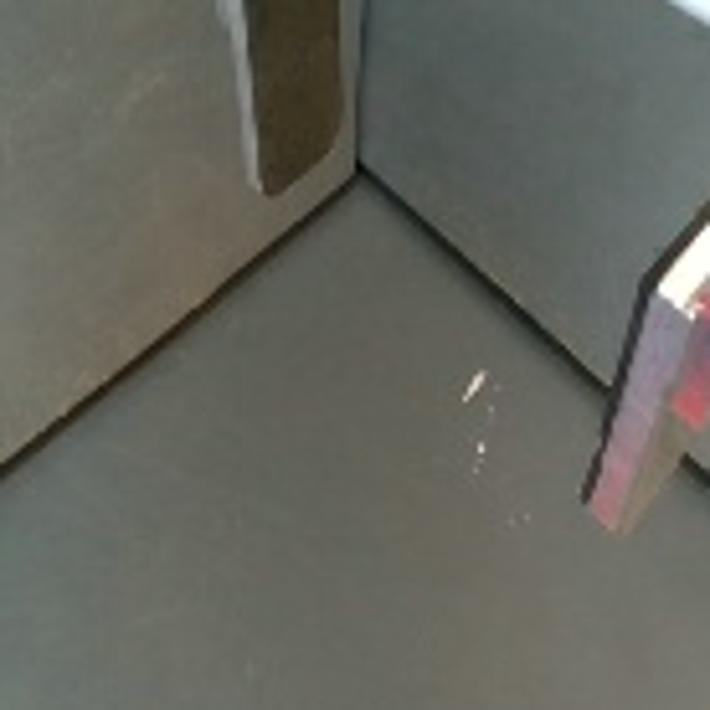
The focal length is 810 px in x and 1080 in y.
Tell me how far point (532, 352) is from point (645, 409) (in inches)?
10.71

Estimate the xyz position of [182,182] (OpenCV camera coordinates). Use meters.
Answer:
(-0.081, -0.061, 0.395)

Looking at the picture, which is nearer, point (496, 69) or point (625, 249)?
point (625, 249)

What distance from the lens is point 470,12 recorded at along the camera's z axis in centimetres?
40.3

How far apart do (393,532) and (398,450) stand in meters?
0.033

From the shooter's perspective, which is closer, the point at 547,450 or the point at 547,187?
the point at 547,450

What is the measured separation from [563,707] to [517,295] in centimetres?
15.7

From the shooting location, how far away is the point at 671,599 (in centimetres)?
31.4

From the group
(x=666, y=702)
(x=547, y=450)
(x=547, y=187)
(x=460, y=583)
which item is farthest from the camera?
(x=547, y=187)

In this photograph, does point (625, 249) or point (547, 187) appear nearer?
point (625, 249)

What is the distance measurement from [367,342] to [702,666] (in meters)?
0.184

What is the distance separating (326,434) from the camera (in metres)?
0.364

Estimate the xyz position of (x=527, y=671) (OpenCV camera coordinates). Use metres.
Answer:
(0.067, 0.092, 0.301)

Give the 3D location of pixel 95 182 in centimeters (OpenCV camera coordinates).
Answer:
(-11.7, -5.7, 37.5)

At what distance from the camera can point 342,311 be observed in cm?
40.3

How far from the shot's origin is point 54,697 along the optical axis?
0.994ft

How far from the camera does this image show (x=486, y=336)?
0.391m

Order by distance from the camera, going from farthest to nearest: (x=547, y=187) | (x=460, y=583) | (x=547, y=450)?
(x=547, y=187) → (x=547, y=450) → (x=460, y=583)

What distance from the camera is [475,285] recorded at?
0.409 m

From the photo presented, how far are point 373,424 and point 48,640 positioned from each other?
0.496 feet

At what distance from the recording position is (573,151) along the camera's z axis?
37.1 cm

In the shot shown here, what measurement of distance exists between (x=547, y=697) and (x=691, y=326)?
21.8 cm

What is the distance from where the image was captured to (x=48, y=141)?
366 millimetres
